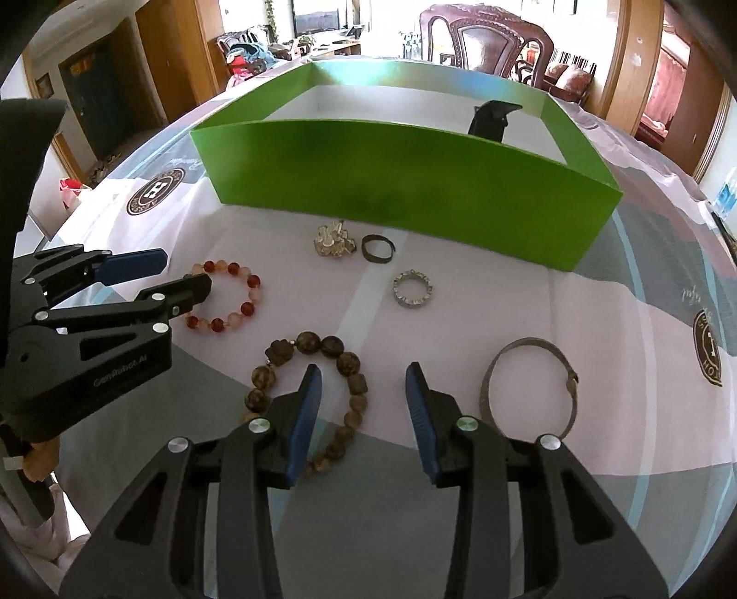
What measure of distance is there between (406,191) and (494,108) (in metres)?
0.078

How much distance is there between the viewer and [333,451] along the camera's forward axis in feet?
0.362

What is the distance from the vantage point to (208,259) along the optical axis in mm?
175

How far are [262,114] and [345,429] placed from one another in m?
0.266

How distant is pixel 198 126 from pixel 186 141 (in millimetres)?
242

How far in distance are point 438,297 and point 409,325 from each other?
0.079 ft

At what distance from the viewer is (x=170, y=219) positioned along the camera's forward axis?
0.677ft

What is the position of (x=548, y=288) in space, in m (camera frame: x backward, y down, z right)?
(-0.153, -0.007, 0.117)

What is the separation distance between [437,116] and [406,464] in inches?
13.01

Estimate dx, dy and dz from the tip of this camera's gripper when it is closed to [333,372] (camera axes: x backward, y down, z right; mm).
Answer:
(-3, -2, -16)

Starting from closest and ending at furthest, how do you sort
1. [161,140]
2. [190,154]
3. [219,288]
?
[219,288] → [190,154] → [161,140]

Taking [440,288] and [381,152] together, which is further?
[440,288]

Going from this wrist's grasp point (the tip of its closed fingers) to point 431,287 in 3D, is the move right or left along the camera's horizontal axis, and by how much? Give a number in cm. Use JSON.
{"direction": "right", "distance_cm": 3.5}

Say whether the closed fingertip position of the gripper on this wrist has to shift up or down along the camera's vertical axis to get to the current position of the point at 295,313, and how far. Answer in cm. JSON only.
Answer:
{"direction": "up", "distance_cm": 2.9}

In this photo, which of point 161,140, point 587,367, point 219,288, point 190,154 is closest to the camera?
point 587,367

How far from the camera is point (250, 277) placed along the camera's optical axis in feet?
0.523

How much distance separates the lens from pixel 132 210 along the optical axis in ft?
0.741

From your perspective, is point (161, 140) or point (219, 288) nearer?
point (219, 288)

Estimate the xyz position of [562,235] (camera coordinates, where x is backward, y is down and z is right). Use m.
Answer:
(-0.135, -0.038, 0.117)

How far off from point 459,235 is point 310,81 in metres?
0.271

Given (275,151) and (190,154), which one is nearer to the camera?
(275,151)

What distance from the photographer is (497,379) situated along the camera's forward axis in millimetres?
126

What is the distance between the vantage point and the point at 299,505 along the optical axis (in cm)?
9.8

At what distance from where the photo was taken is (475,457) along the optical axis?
0.204 feet

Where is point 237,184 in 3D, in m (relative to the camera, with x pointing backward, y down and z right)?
(-0.182, -0.085, -0.094)

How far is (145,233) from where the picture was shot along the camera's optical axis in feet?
0.657

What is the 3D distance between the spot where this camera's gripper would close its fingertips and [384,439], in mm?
30
